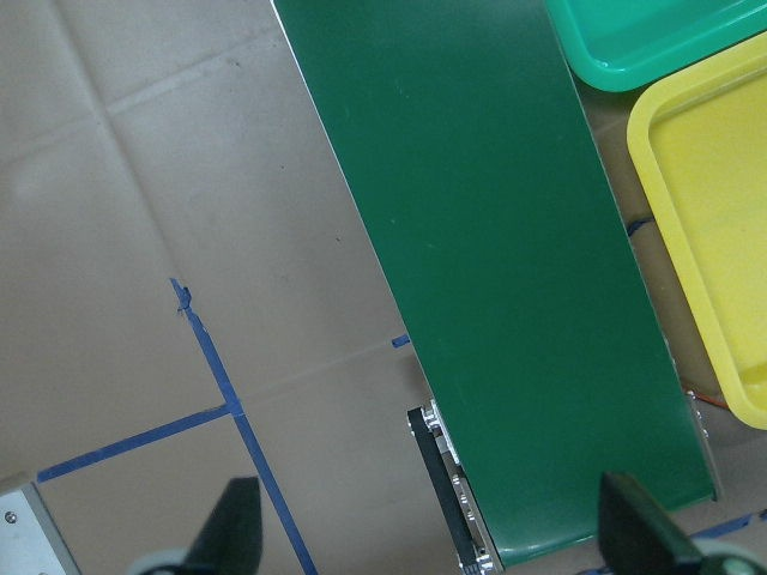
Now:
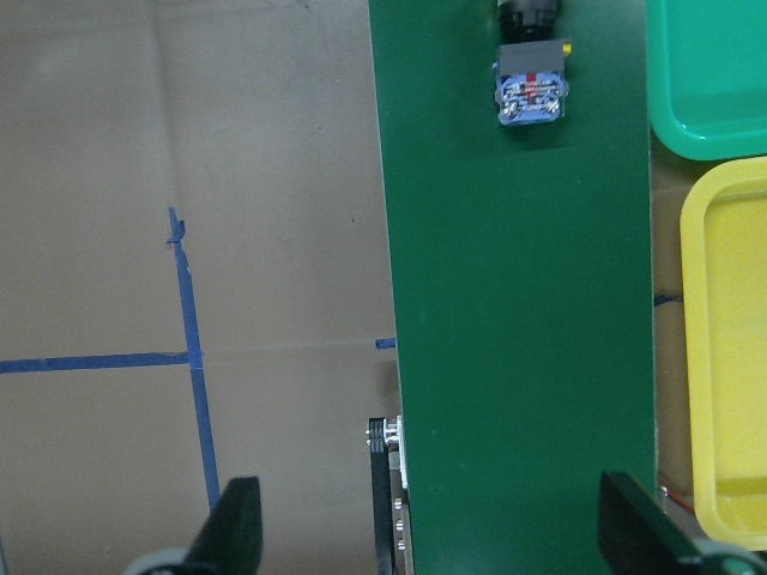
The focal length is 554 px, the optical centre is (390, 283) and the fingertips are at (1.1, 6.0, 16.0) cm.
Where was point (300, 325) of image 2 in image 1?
[319, 348]
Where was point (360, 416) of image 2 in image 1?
[398, 413]
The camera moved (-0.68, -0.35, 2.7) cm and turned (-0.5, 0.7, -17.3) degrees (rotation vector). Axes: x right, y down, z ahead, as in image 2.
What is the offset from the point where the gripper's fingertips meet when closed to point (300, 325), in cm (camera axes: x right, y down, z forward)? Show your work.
In image 1: (319, 348)
Lens distortion: small
Without the rotation = (319, 348) rotated by (0.5, -0.7, 17.3) degrees = (297, 318)
Disparity in y = 318 - 325 = -7 px, too small to triangulate
Depth ≈ 40.8 cm
Right of the camera = (x - centre x) × depth / focal length = (300 - 390) × 40.8 / 554 = -6.6 cm
Down from the camera = (y - centre y) × depth / focal length = (325 - 283) × 40.8 / 554 = 3.1 cm
From the fingertips = (right, down, depth) - fingertips = (-6.6, 3.1, 40.8) - (1.1, 6.0, 16.0) = (-7.7, -2.9, 24.8) cm
Would closing now pinch that exact spot? no
